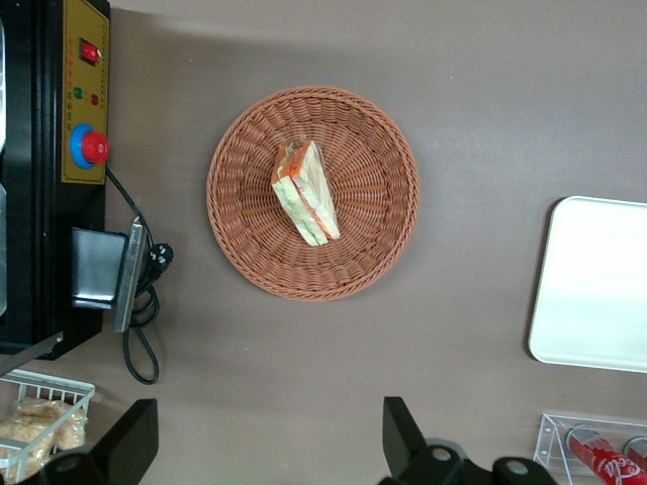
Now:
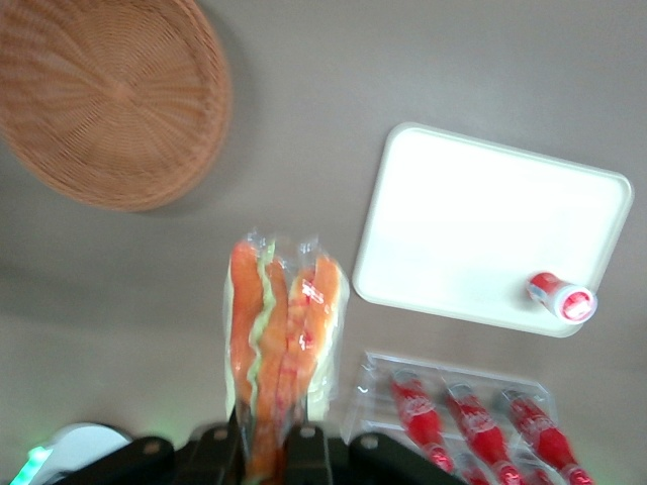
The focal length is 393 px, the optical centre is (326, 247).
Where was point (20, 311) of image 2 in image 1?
[217, 399]
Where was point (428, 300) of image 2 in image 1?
[600, 357]
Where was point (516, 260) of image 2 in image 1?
out of view
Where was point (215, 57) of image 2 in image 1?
[408, 159]
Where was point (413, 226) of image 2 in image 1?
[581, 288]
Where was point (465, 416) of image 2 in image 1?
out of view
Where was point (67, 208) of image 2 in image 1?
[261, 300]
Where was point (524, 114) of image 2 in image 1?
out of view
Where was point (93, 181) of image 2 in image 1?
[294, 275]
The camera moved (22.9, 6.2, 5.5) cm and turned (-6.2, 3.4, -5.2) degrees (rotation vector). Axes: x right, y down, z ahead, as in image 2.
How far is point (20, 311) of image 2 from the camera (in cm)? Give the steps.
Match in image 1: (217, 399)
Lens distortion: small
Without the rotation = (217, 399) rotated by (6.2, -3.4, 5.2) degrees = (184, 343)
Disparity in x = 184 - 20 = 164 px
Pixels from centre = 184 - 326 = -142 px
Depth = (focal length * move right - pixels from centre * move ahead) / disparity = (393 * 22.9 - (-142) * 5.5) / 164 = (8999.7 - (-781)) / 164 = 9780.7 / 164 = 59.6 cm
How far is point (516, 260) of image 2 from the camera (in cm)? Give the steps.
Match in image 1: out of view, so can't triangulate
Depth by eye ≈ 60.1 cm
